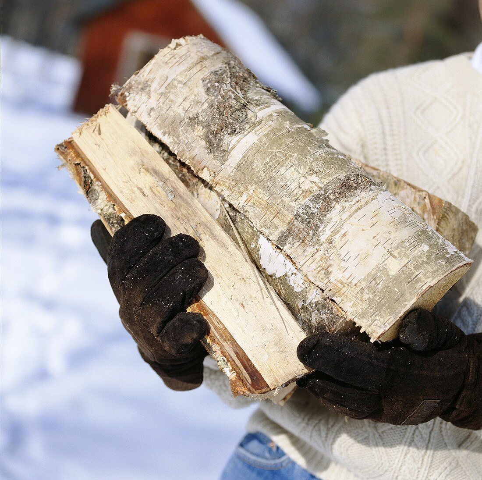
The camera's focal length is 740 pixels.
Any idea how wide the birch log seen at (293, 186) is?

3.6 inches

How long do you think the birch log seen at (293, 186) is?

12.0 inches

The brown leather glove seen at (158, 296) is how far from the birch log seen at (293, 186)?

5.5 inches

Depth estimate for the brown leather glove seen at (158, 296), please.

23.1 inches

